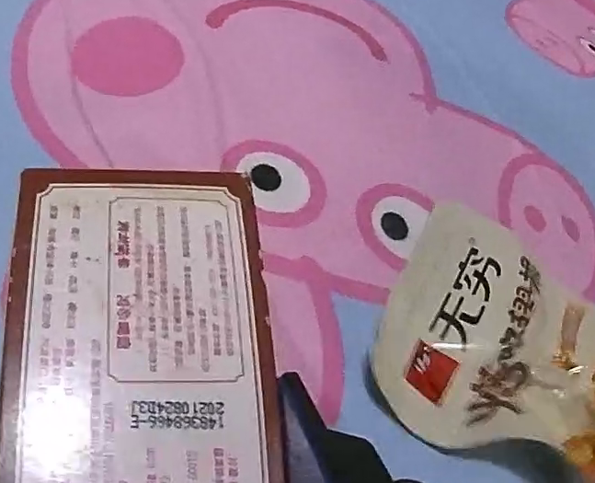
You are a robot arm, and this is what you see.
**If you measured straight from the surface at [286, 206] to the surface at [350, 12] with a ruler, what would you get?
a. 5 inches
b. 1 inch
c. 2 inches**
a

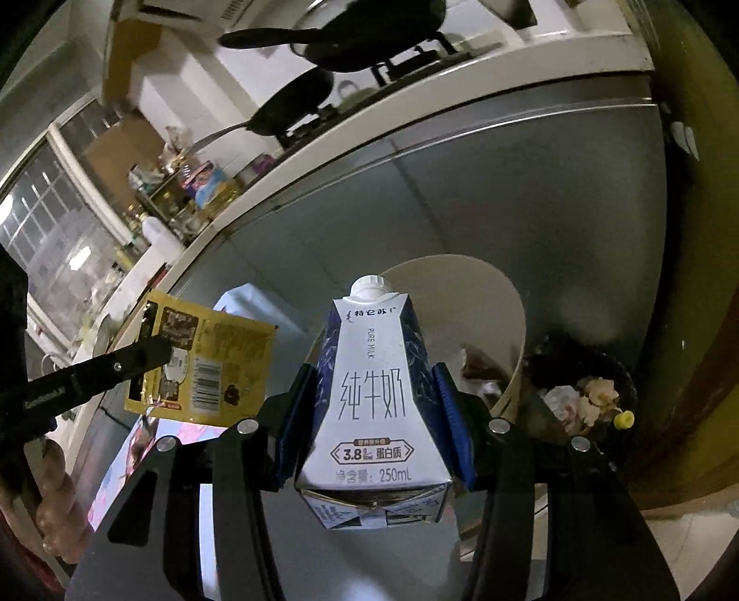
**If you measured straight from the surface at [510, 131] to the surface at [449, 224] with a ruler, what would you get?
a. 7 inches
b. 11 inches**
a

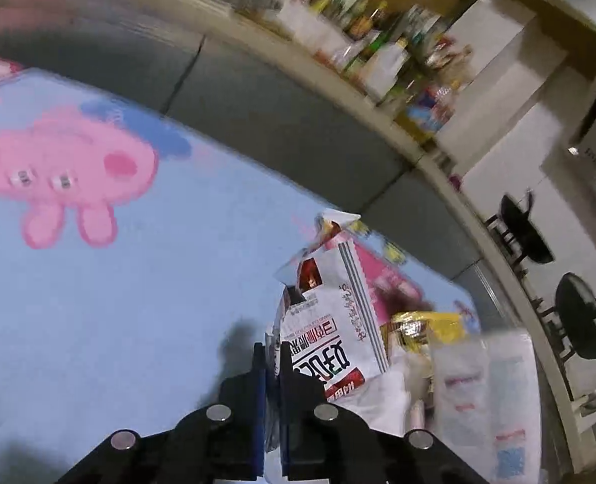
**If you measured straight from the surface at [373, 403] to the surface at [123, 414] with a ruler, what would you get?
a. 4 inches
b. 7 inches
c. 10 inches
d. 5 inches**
d

